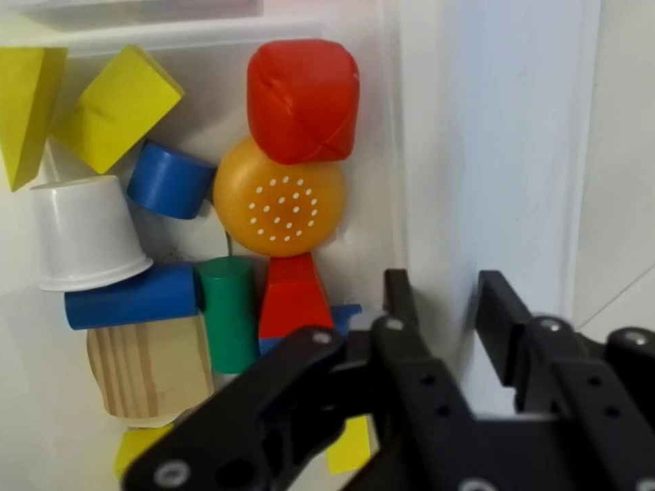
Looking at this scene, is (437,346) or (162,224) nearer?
(437,346)

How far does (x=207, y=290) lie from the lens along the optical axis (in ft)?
0.872

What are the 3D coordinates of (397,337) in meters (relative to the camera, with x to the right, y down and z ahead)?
(0.017, 0.022, 0.121)

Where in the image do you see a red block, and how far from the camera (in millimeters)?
(303, 101), 211 millimeters

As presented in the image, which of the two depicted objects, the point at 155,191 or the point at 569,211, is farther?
the point at 569,211

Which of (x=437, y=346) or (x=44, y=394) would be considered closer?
(x=437, y=346)

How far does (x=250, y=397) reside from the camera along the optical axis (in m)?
0.099

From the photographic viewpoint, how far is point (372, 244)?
305 mm

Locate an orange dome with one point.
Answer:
(282, 198)

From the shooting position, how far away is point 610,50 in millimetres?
288

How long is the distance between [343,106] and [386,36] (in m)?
0.071

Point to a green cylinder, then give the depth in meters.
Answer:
[229, 317], 0.271 meters

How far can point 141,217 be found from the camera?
0.890 feet

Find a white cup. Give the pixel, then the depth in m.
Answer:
(88, 232), 0.227 m

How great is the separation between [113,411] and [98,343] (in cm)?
4.7

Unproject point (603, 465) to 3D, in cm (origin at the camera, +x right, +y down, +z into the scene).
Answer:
(4.1, 3.3, 7.2)

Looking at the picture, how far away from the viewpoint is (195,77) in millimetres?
253

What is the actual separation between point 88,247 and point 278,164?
95mm

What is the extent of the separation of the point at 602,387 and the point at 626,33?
0.274m

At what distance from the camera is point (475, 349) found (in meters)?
0.172

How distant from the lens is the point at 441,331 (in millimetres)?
160
